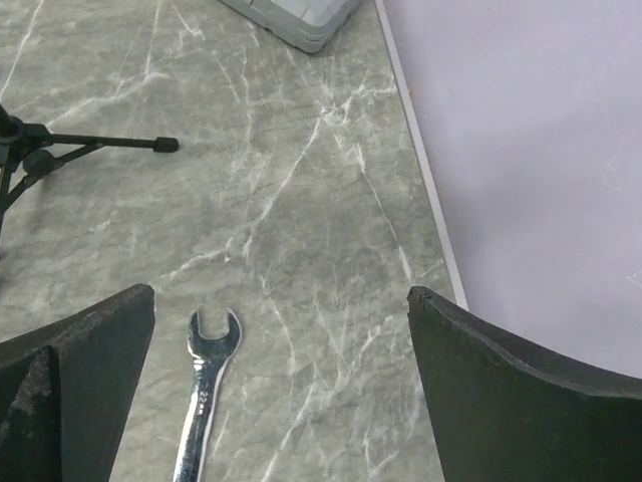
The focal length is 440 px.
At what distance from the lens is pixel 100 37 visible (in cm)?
41.3

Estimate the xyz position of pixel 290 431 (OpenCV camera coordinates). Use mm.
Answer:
(-24, 147, 335)

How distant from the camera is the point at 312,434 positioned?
1.110 ft

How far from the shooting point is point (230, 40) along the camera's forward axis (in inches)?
17.51

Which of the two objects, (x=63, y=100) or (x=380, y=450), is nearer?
(x=380, y=450)

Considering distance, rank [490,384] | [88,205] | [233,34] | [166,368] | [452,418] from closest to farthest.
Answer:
[490,384] < [452,418] < [166,368] < [88,205] < [233,34]

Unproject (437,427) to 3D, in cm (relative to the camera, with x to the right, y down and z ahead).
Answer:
(3.1, 5.0, 11.9)

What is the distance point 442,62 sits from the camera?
0.450 m

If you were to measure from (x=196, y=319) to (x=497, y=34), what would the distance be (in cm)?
34.4

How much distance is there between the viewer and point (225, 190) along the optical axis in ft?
1.278

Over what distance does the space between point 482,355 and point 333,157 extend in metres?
0.351

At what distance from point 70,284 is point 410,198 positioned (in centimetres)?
31.1

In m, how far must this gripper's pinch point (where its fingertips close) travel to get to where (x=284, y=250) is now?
0.235

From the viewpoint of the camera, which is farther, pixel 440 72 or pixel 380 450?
pixel 440 72

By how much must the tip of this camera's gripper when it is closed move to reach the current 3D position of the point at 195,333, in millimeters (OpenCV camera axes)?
(-86, 56, 194)

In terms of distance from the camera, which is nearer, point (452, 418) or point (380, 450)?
point (452, 418)

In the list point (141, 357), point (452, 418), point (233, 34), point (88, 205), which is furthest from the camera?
point (233, 34)

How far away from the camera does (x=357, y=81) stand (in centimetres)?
46.2

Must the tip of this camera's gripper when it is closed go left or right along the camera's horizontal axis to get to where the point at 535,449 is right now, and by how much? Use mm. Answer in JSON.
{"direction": "right", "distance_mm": 49}

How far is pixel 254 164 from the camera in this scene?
1.325ft

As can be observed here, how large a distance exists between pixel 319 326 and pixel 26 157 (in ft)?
0.845

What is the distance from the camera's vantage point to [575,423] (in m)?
0.061

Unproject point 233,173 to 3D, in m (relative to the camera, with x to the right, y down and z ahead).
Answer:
(-0.081, -0.062, 0.396)

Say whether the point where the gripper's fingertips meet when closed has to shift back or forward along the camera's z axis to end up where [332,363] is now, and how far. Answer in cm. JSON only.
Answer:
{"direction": "forward", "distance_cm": 21.1}

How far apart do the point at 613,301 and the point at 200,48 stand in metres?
0.416

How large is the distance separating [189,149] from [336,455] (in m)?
0.290

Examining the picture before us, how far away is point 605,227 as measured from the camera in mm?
292
